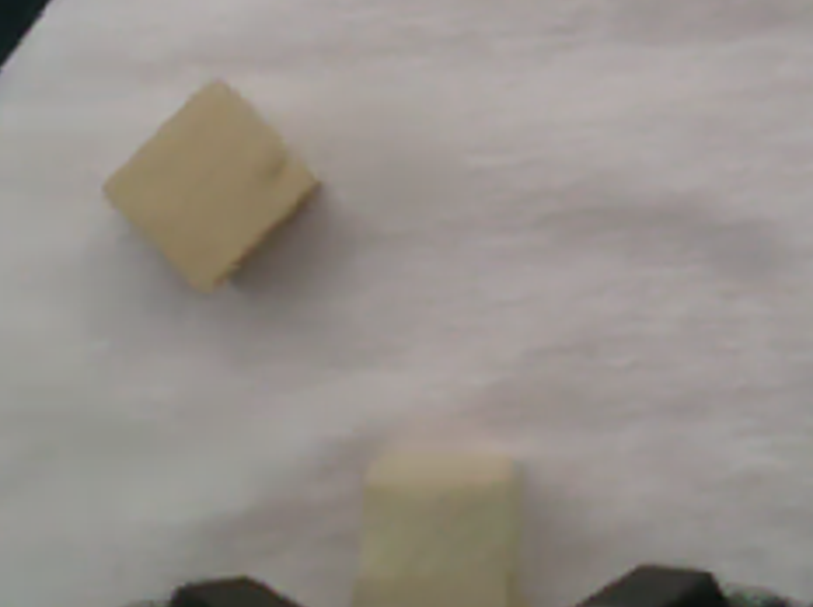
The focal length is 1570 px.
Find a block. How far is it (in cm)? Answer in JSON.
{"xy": [211, 183], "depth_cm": 30.7}
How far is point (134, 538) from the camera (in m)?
0.335
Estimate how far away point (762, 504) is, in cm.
33.5
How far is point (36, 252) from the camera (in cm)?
33.6
